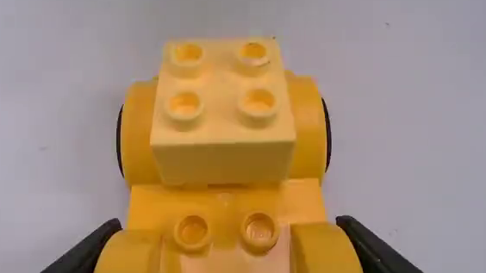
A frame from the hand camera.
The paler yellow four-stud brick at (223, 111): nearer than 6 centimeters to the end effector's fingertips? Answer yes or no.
Yes.

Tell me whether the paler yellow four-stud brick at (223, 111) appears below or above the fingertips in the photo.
Above.

